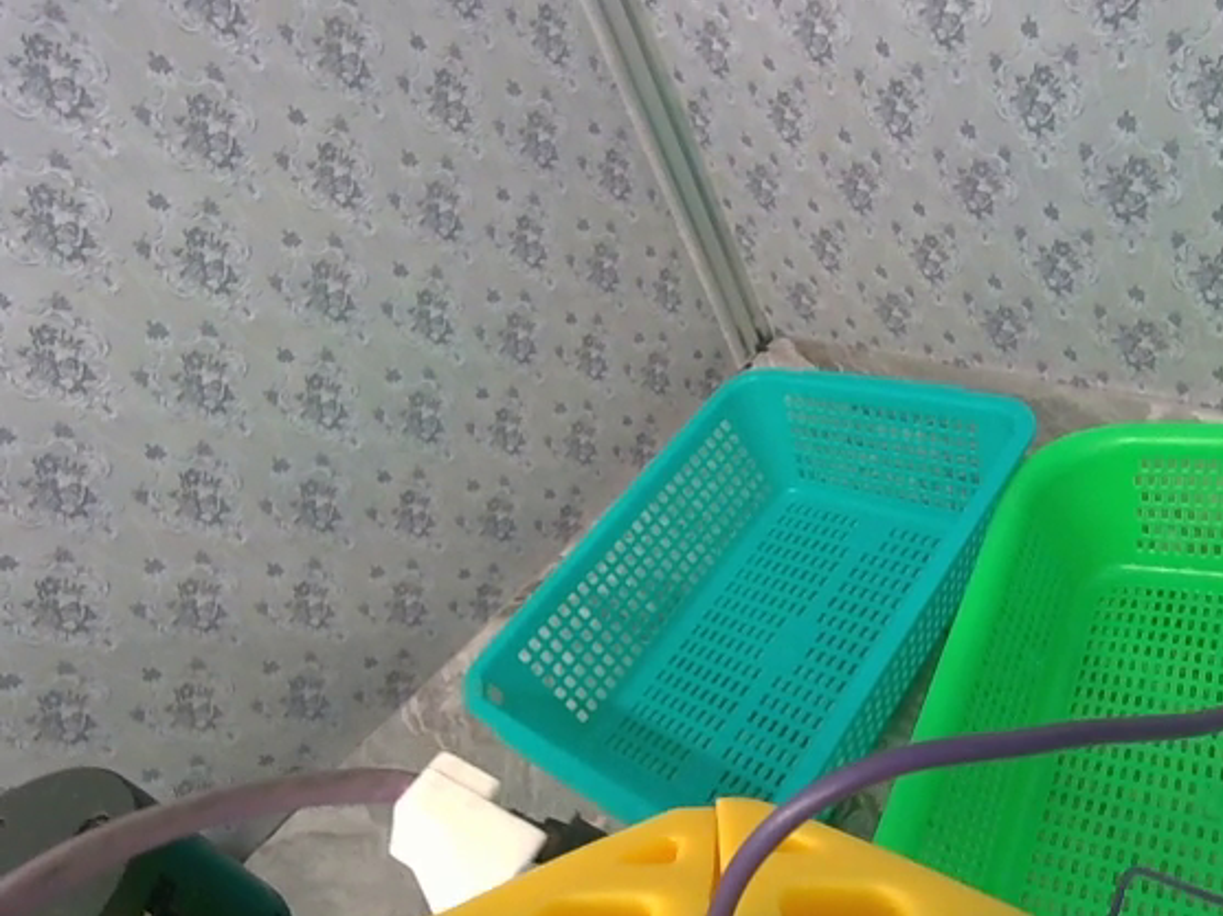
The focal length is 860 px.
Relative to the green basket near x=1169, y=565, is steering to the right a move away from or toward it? toward
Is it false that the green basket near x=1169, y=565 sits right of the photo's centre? no
